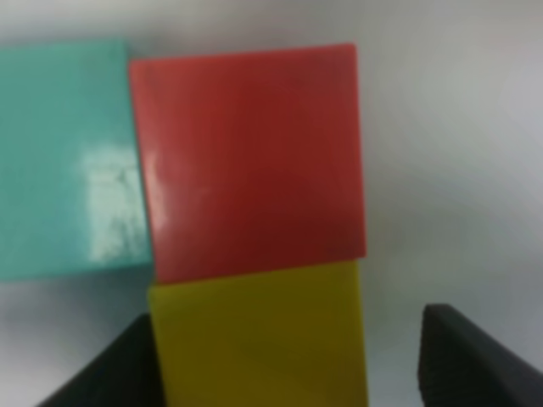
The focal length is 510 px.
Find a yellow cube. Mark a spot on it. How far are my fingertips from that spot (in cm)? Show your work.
Where the fingertips would meet: at (289, 337), depth ≈ 12.0 cm
Yellow cube: at (259, 335), depth ≈ 9.9 cm
Forward = object depth - fingertip depth = 9.9 - 12.0 = -2.1 cm
Right of the fingertips ≈ -0.7 cm
Down from the fingertips ≈ -0.6 cm
Straight-line distance = sqrt(forward^2 + right^2 + down^2) = sqrt((-2.1)^2 + (-0.7)^2 + (-0.6)^2) = 2.3 cm
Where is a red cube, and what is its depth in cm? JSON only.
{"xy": [250, 156], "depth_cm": 9.6}
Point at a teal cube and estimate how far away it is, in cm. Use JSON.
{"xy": [69, 156], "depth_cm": 9.8}
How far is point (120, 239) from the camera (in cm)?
10.0
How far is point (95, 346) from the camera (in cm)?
13.6
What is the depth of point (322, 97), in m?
0.096
